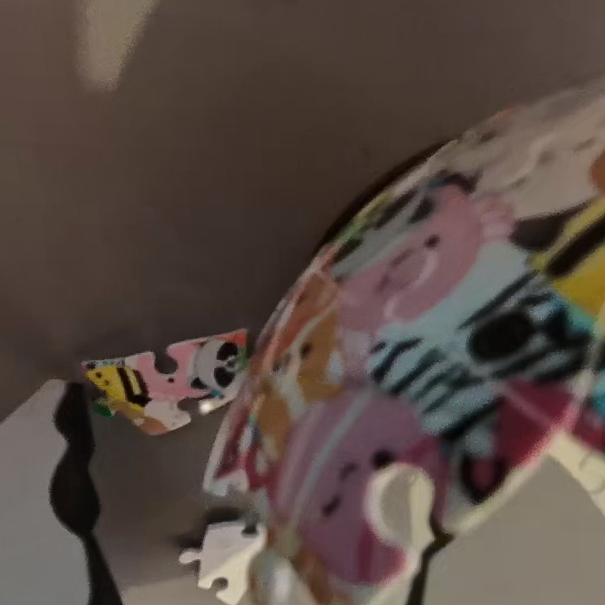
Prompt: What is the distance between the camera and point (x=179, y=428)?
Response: Around 14.8cm.

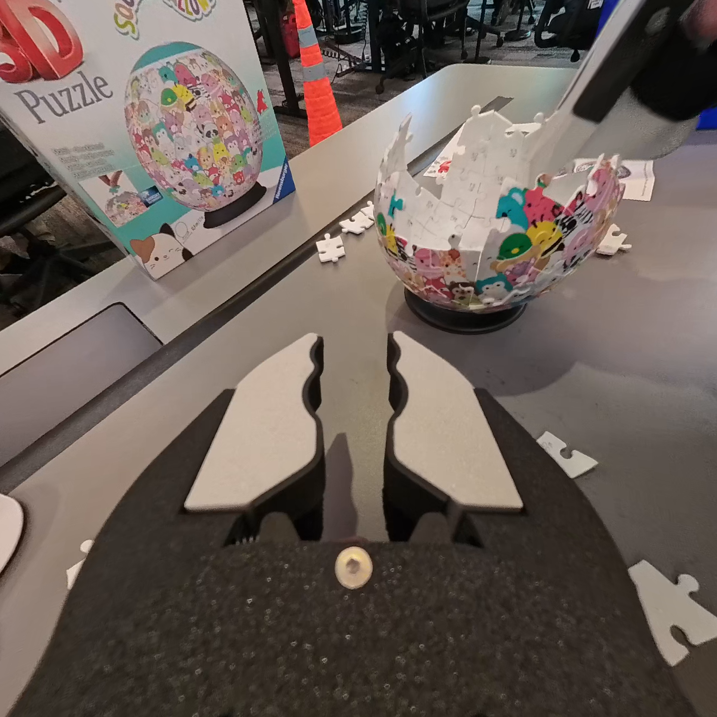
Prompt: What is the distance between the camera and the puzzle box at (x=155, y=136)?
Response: Around 24.1cm.

